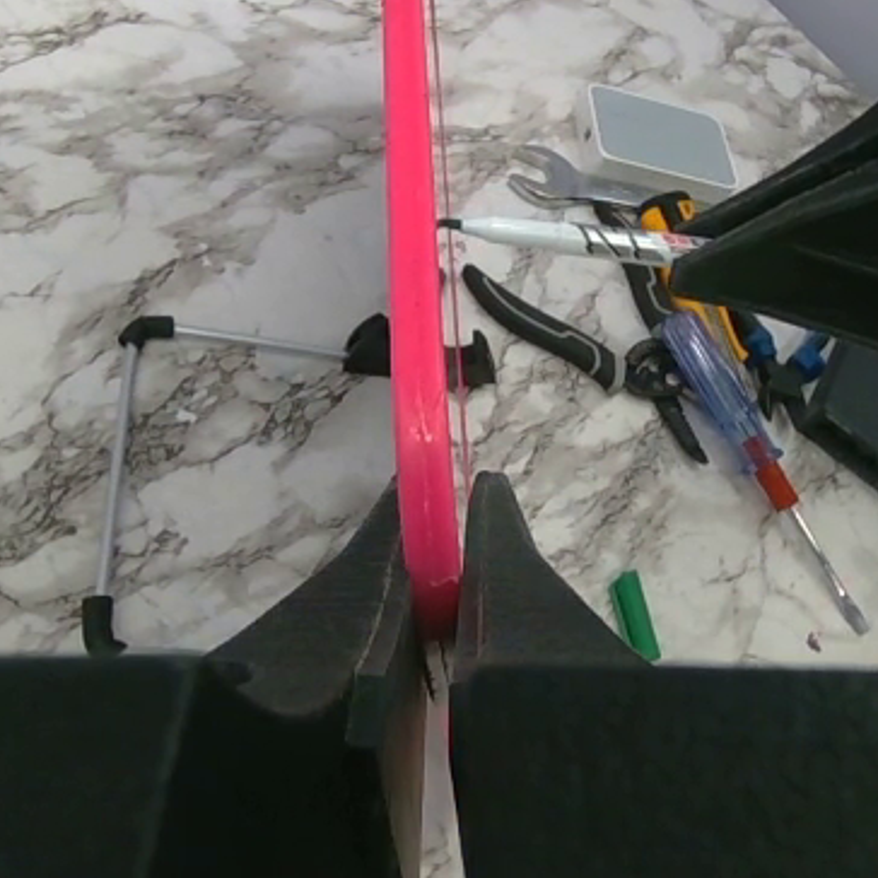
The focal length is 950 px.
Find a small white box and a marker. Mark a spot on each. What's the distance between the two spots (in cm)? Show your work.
Small white box: at (650, 145), depth ≈ 60.1 cm
Marker: at (596, 242), depth ≈ 28.8 cm
Gap in the image plane ≈ 12.6 cm
Depth gap = 60.1 − 28.8 = 31.3 cm
Straight-line distance = √(gap in the image plane² + depth gap²) = √(12.6² + 31.3²) = 33.7 cm
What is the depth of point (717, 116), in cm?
69.0
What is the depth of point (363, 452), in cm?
43.1
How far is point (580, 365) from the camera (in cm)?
50.5
